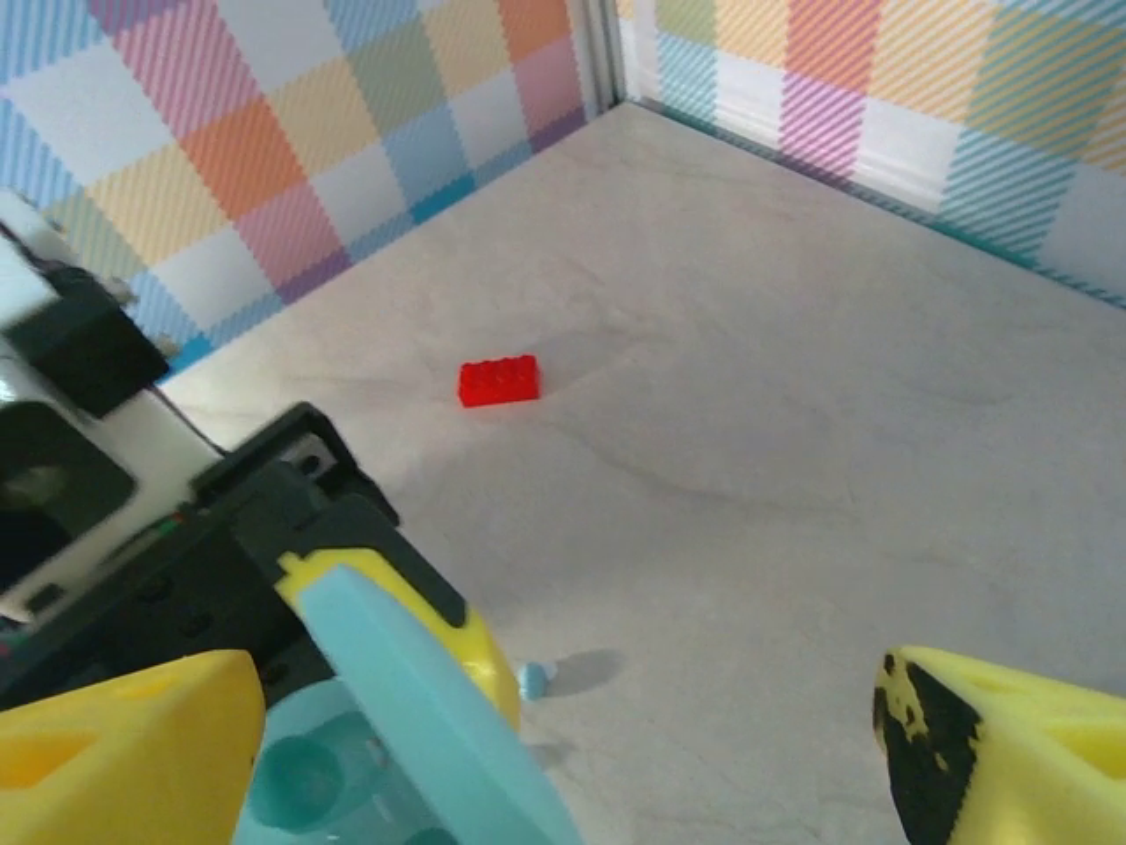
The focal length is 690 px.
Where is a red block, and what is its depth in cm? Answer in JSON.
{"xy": [511, 379], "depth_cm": 54.6}
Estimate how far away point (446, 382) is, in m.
0.59
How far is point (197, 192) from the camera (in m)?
0.64
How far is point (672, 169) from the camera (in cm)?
71.3
